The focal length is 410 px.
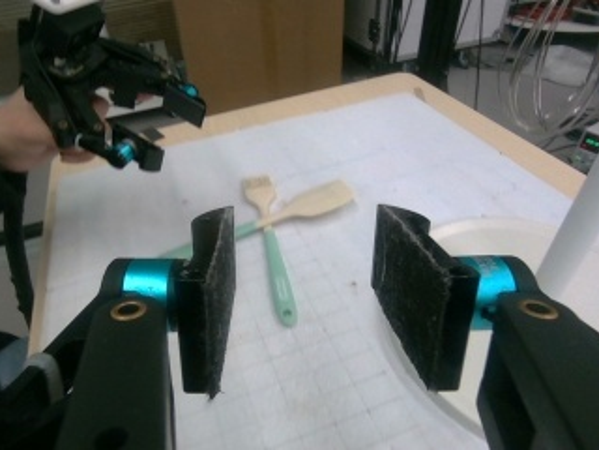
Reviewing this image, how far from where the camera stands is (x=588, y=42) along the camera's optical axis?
2.375m

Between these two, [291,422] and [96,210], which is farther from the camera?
[96,210]

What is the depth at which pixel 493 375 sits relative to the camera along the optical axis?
0.078 m

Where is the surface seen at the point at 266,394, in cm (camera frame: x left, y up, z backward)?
(2.3, -11.6, -27.6)

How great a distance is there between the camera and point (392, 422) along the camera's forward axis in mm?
262

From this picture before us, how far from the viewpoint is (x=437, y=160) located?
0.481m

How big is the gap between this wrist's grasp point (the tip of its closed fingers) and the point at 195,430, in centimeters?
20.4

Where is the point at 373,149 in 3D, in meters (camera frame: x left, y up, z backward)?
(-0.089, 0.092, -0.504)

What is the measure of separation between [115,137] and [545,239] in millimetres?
360

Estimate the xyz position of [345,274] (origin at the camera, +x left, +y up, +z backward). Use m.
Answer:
(-0.039, -0.043, -0.356)

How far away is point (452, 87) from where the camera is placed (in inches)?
84.71

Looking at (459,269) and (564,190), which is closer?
(459,269)

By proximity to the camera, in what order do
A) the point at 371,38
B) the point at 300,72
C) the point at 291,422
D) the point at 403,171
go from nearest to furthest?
the point at 291,422 < the point at 403,171 < the point at 300,72 < the point at 371,38

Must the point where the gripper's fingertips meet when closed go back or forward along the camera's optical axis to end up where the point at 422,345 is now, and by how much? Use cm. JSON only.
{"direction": "back", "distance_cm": 2.3}

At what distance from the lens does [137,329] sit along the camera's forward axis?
0.063 metres

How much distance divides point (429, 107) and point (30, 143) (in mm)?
491

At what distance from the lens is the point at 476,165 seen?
1.540 ft

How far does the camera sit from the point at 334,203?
1.324 feet

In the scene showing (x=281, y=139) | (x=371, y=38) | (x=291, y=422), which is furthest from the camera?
(x=371, y=38)

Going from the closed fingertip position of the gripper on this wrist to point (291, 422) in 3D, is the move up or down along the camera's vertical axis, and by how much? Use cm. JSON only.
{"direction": "down", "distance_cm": 12.0}

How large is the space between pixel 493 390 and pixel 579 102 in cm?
231.9

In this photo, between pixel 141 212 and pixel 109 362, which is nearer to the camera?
pixel 109 362

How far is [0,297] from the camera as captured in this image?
1.183 metres

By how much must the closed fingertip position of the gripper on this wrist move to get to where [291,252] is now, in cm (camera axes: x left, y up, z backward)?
(0.8, -1.7, -26.5)

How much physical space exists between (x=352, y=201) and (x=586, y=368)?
0.374 m

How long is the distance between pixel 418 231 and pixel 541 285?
0.234 m

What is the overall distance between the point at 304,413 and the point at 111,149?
226 millimetres
